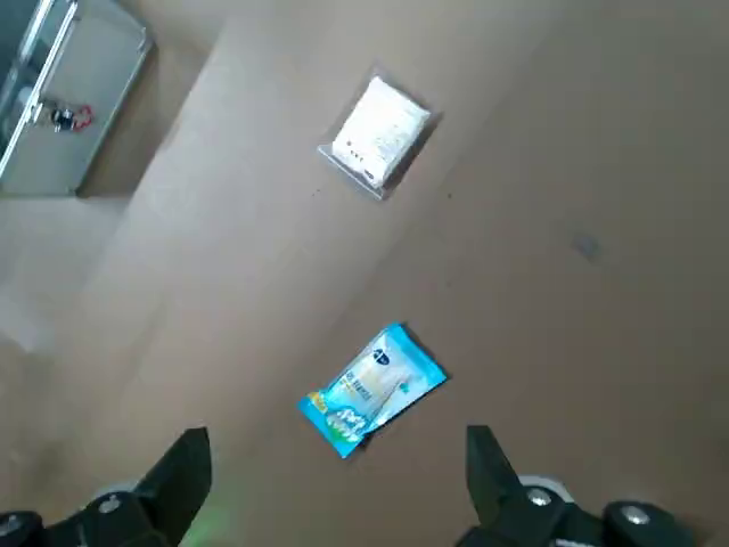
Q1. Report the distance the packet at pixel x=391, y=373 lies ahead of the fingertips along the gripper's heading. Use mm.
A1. approximately 380 millimetres

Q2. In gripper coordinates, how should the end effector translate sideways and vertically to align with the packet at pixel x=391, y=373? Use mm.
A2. 38 millimetres right, 111 millimetres down

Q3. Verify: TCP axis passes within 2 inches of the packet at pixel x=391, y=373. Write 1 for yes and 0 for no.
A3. 0

